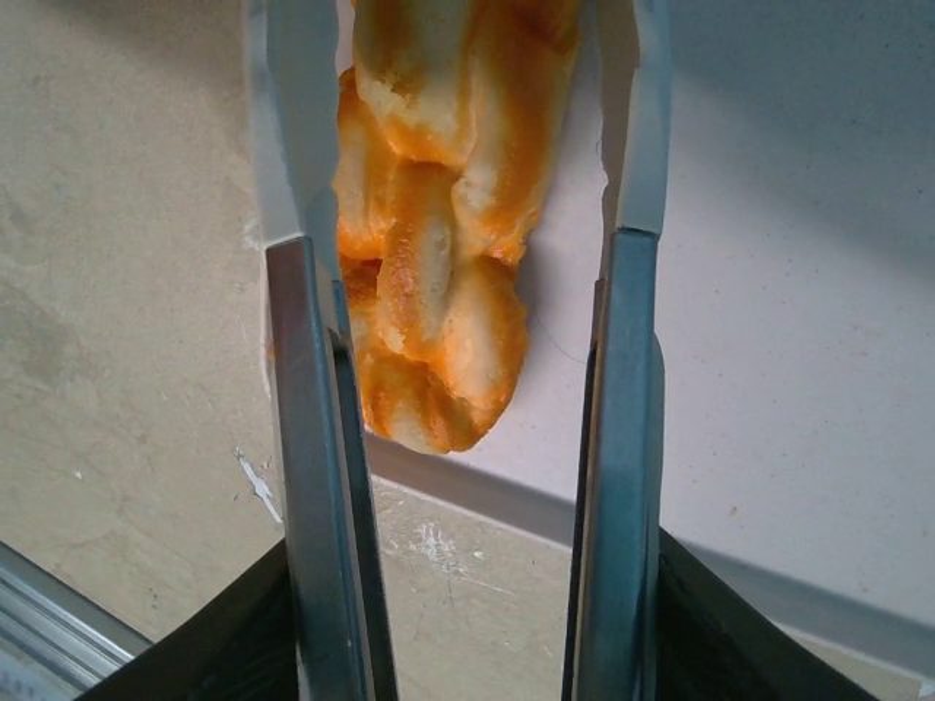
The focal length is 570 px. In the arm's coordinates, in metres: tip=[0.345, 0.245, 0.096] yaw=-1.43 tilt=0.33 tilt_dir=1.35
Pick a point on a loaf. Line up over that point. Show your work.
Loaf: pixel (456, 83)
Going straight down, the gripper lands at: (476, 542)
Offset right in the image ≈ -0.022 m
Offset up in the image ≈ 0.074 m
Image right, in the arm's axes = (cos(yaw), sin(yaw)) = (cos(-1.43), sin(-1.43)) = (0.140, -0.990)
Image up, in the arm's axes = (-sin(yaw), cos(yaw)) = (0.990, 0.140)
Move = offset right × image right + offset up × image up = -0.022 × (0.140, -0.990) + 0.074 × (0.990, 0.140) = (0.070, 0.032) m
New position = tip + move = (0.345, 0.245) + (0.070, 0.032) = (0.415, 0.277) m
Distance to move = √(0.070² + 0.032²) = 0.077 m
Lined up before the move (within 0.02 m)? 0.077 ≥ 0.02, so no
